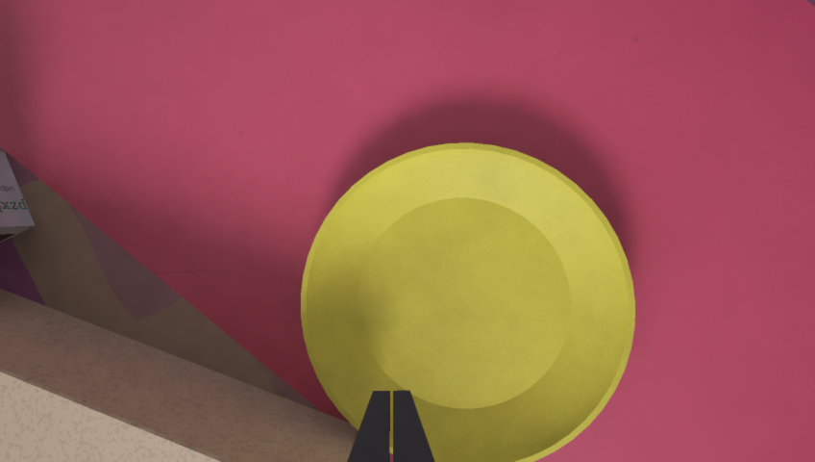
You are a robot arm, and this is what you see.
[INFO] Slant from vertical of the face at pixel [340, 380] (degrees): 53 deg
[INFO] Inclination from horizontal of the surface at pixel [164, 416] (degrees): 90 deg
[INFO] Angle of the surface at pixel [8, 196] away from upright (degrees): 0 deg
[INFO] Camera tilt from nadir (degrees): 8 deg
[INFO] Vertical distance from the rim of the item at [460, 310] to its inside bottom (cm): 1.3 cm
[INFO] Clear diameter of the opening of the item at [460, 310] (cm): 12.6 cm
